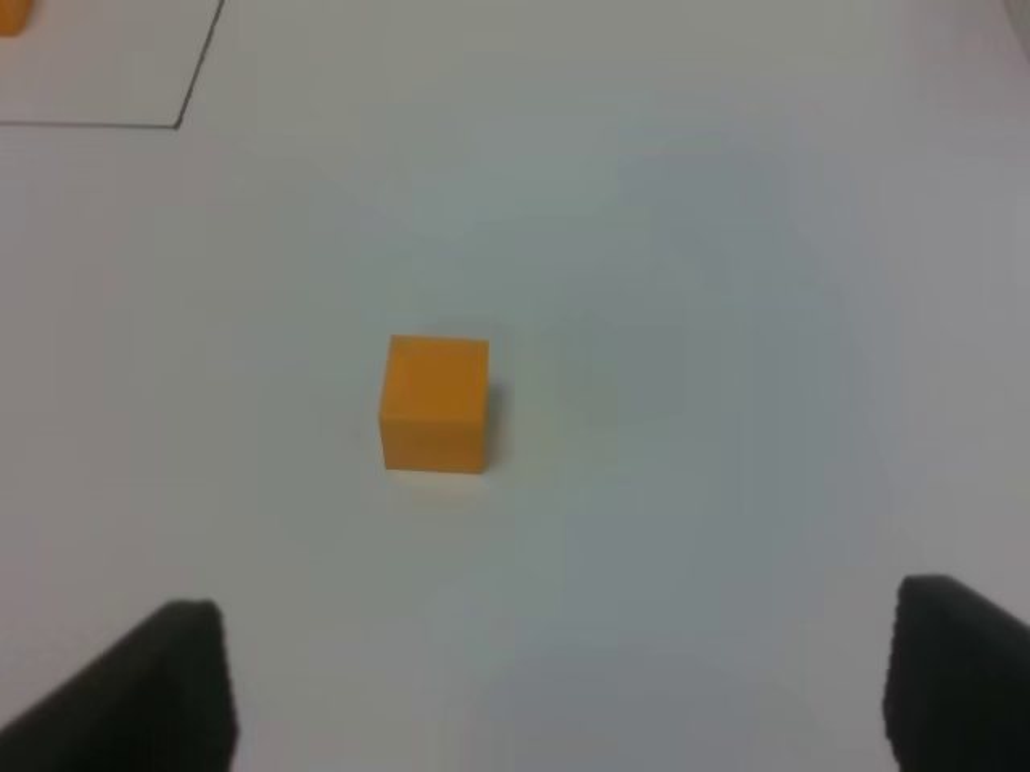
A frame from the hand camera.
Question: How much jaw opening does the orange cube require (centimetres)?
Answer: Measured across, the orange cube comes to 4 centimeters.

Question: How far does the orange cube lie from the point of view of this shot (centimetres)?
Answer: The estimated depth of the orange cube from the camera is 38 centimeters.

